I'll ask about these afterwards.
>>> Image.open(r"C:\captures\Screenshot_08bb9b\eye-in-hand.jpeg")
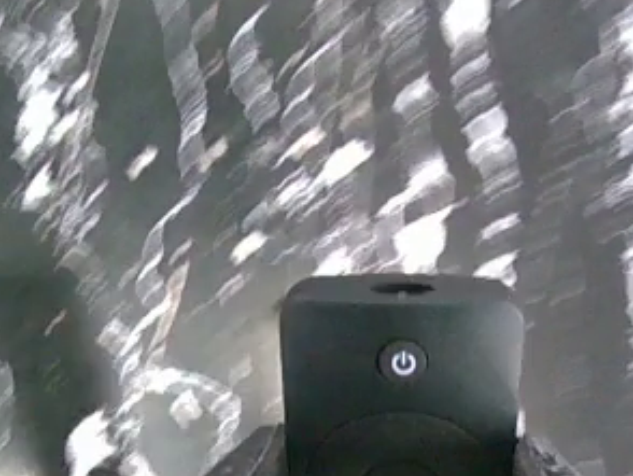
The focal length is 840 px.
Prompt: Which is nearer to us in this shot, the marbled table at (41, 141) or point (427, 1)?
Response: the marbled table at (41, 141)

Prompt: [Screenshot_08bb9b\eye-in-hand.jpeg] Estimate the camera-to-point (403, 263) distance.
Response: 35.1 cm

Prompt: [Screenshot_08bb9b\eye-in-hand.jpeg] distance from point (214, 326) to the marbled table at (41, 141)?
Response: 8.5 cm

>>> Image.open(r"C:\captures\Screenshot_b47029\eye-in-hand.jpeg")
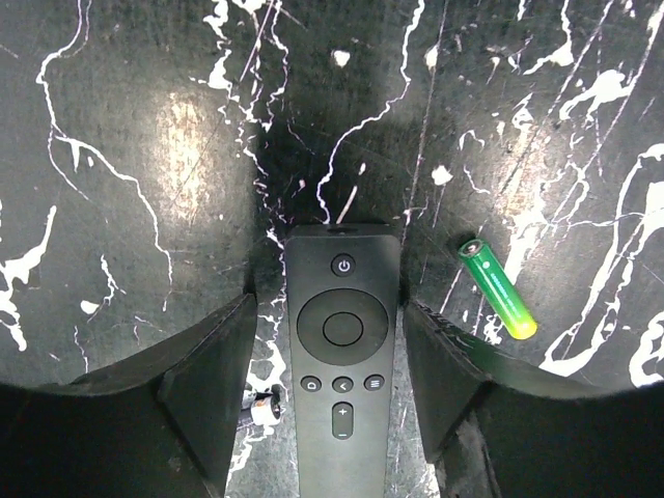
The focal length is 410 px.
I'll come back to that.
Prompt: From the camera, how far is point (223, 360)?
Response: 10.7 cm

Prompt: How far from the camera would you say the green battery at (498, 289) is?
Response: 14.2 cm

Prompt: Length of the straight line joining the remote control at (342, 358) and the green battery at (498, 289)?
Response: 6.0 cm

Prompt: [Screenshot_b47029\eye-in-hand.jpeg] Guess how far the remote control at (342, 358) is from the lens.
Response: 14.6 cm

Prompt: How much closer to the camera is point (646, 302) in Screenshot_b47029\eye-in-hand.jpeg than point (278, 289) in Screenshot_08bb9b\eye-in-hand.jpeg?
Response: 16.8 cm

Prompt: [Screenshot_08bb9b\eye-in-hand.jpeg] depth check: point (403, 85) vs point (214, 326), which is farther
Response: point (403, 85)

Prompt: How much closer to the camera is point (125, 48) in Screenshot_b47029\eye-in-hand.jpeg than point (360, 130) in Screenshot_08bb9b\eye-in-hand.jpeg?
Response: 23.2 cm

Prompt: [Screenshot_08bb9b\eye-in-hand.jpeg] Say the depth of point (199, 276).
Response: 31.1 cm

